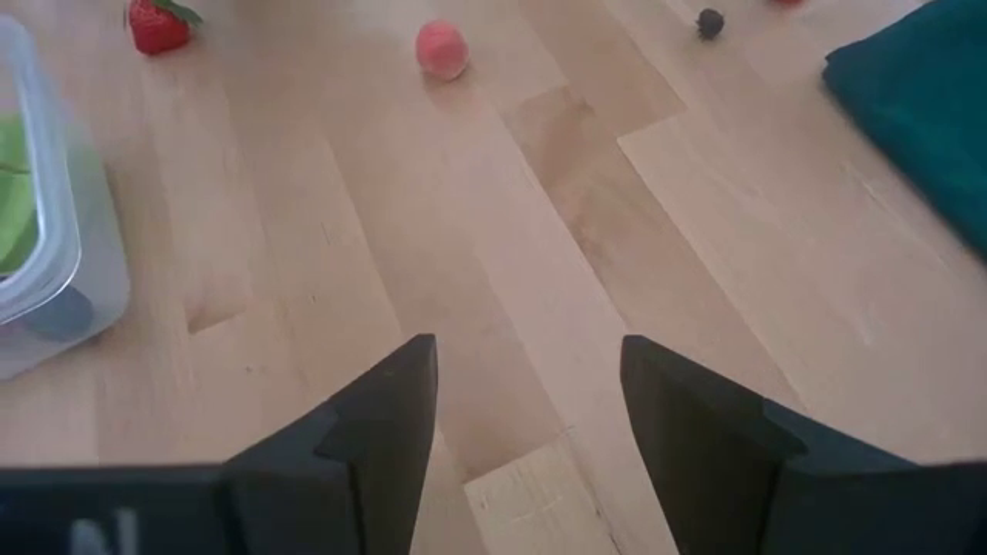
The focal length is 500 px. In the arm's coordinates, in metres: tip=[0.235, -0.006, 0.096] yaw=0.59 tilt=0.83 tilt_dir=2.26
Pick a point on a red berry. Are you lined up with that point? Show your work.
Red berry: pixel (165, 23)
Going straight down, the gripper lands at: (547, 440)
Gap right in the picture ≈ -0.227 m
Gap up in the picture ≈ 0.251 m
Picture right, in the arm's axes = (cos(yaw), sin(yaw)) = (cos(0.59), sin(0.59)) = (0.831, 0.556)
Picture up, in the arm's axes = (-sin(yaw), cos(yaw)) = (-0.556, 0.831)
Move = gap right · picture right + gap up · picture up = -0.227 · (0.831, 0.556) + 0.251 · (-0.556, 0.831) = (-0.328, 0.082) m
New position = tip + move = (0.235, -0.006) + (-0.328, 0.082) = (-0.093, 0.076) m
Length of the move = √((-0.328)² + 0.082²) = 0.338 m
Lined up (within 0.02 m)? 0.338 ≥ 0.02, so no
